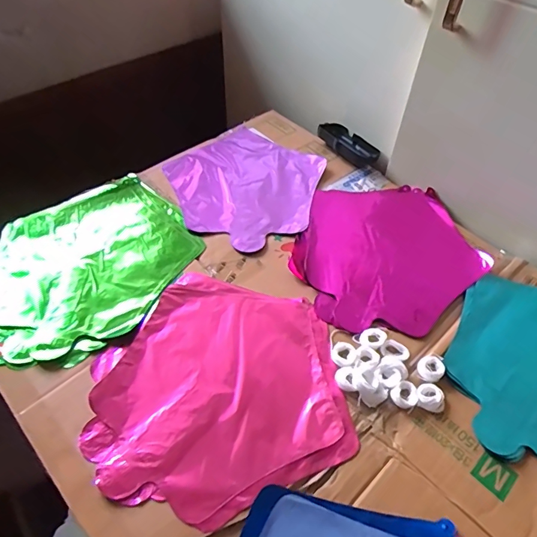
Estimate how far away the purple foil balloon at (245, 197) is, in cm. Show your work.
Edge pixels: (163, 164), (309, 221)
Actual size ≈ 23.0 cm
Size in the image = √((309 - 163)² + (221 - 164)²) = 157 px
Focal length ≈ 440 px
Depth = focal length × actual size / size in the image = 440 × 23.0 / 157 = 64.5 cm
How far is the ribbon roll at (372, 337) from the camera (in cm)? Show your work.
Edge pixels: (358, 338), (387, 338)
Actual size ≈ 3.1 cm
Size in the image = 387 - 358 = 29 px
Depth = focal length × actual size / size in the image = 440 × 3.1 / 29 = 47.0 cm
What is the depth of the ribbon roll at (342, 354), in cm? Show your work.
Edge pixels: (330, 354), (357, 354)
Actual size ≈ 2.8 cm
Size in the image = 357 - 330 = 27 px
Depth = focal length × actual size / size in the image = 440 × 2.8 / 27 = 45.6 cm
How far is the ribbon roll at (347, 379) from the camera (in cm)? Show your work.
Edge pixels: (346, 366), (346, 392)
Actual size ≈ 2.6 cm
Size in the image = 392 - 366 = 26 px
Depth = focal length × actual size / size in the image = 440 × 2.6 / 26 = 44.0 cm
